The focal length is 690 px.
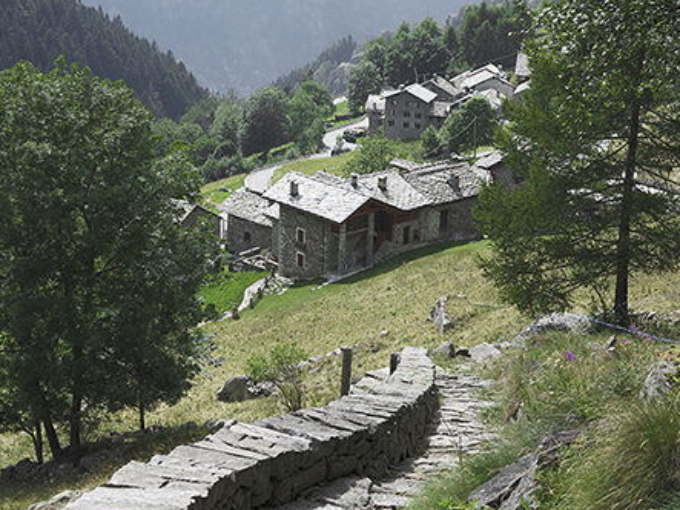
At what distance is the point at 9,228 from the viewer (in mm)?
14637

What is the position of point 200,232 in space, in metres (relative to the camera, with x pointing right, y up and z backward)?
(-3.56, 0.56, -17.36)

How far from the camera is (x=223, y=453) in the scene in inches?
253

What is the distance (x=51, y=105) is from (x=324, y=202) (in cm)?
3549

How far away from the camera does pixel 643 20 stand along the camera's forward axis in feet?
30.6

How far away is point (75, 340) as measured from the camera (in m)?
14.5

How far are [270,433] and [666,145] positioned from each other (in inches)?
540

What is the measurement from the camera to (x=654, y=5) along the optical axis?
9.18 metres

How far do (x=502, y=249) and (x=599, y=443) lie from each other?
12.4 metres

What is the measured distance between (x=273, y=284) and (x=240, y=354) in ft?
63.8

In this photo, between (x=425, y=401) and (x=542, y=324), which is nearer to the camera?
(x=425, y=401)

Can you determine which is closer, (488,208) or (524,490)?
(524,490)

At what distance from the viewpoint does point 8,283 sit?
14986 mm

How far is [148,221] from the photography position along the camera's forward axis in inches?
627

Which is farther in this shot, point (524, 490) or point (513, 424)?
point (513, 424)

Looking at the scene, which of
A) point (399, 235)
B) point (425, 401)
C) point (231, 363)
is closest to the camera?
point (425, 401)

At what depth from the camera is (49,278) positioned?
15131 mm

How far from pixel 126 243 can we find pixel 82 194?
151 centimetres

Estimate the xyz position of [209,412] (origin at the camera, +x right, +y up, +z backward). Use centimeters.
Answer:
(-394, -475, -2050)

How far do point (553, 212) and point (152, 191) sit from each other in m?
9.83

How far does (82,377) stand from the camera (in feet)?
51.1

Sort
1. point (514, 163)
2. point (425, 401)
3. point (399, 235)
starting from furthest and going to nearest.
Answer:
point (399, 235) → point (514, 163) → point (425, 401)

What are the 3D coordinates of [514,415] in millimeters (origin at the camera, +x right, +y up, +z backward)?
(2504, -2302, -9914)
